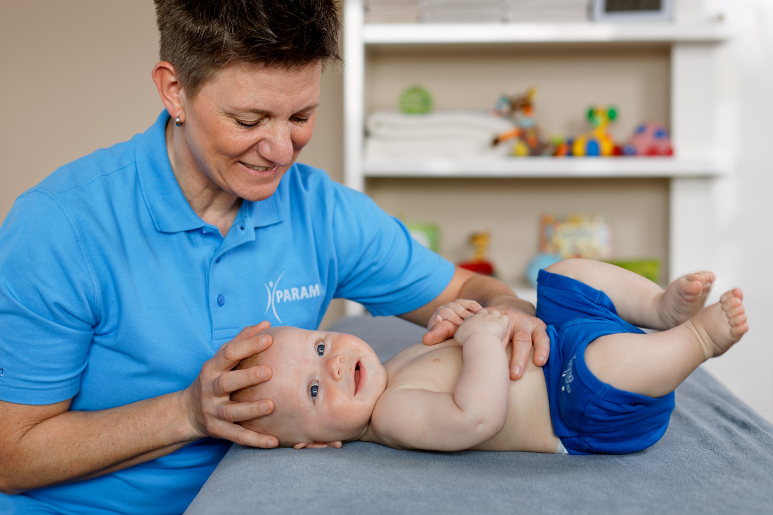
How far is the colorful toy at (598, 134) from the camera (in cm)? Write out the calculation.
Edge pixels: (595, 105), (595, 156)
Actual size ≈ 18.2 cm
Apparent size = 156 - 105 = 51 px
Focal length ≈ 630 px
Depth = focal length × actual size / apparent size = 630 × 18.2 / 51 = 224.8 cm
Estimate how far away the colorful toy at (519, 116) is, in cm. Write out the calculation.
Edge pixels: (532, 87), (532, 156)
Actual size ≈ 25.2 cm
Apparent size = 156 - 87 = 69 px
Depth = focal length × actual size / apparent size = 630 × 25.2 / 69 = 230.1 cm
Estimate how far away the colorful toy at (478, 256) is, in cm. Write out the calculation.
Edge pixels: (479, 231), (479, 273)
Actual size ≈ 16.2 cm
Apparent size = 273 - 231 = 42 px
Depth = focal length × actual size / apparent size = 630 × 16.2 / 42 = 243.0 cm
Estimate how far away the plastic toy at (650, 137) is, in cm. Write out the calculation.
Edge pixels: (621, 145), (672, 145)
Actual size ≈ 18.3 cm
Apparent size = 672 - 621 = 51 px
Depth = focal length × actual size / apparent size = 630 × 18.3 / 51 = 226.1 cm
